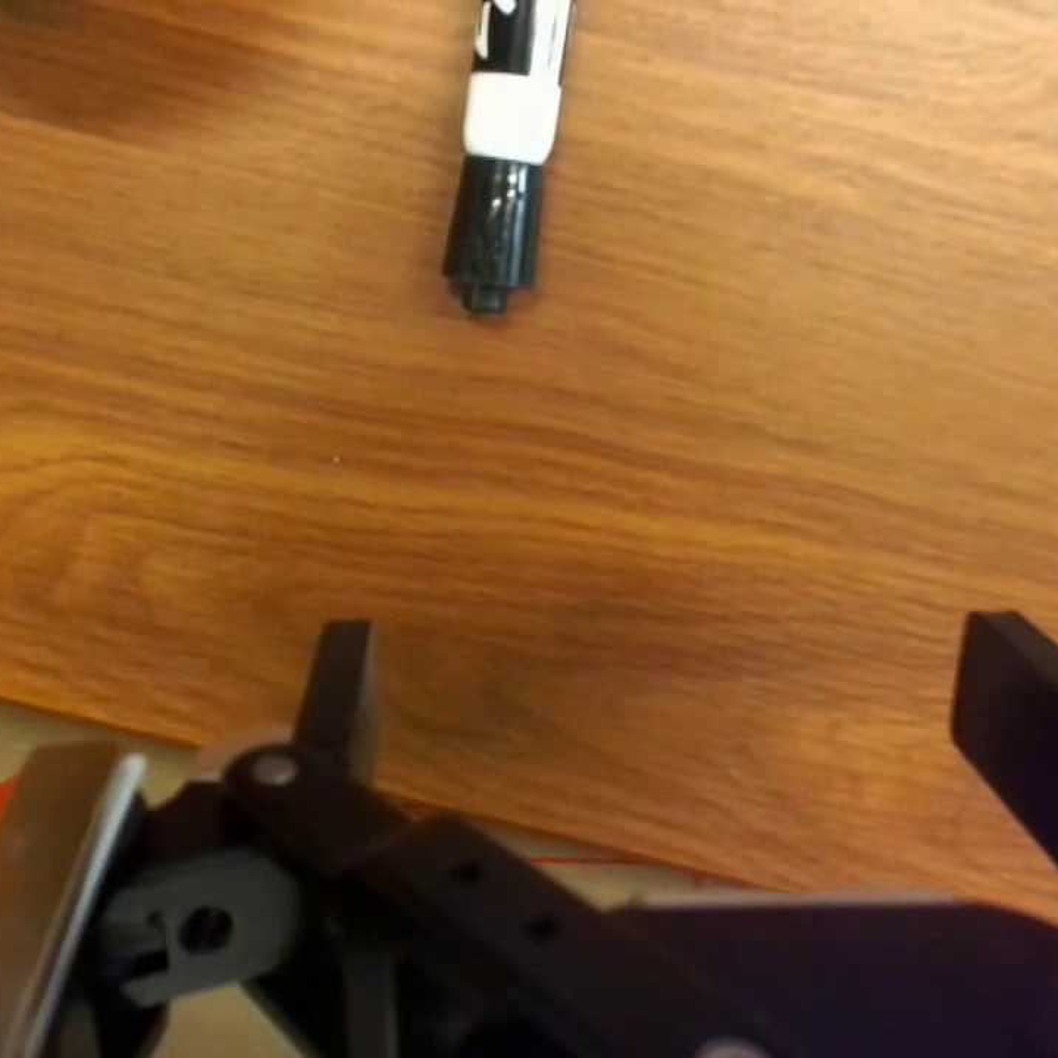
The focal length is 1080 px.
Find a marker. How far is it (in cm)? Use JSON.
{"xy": [513, 108], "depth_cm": 21.2}
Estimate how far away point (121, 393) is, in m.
0.24
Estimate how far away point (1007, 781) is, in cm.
14.8
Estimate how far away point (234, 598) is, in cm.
25.3
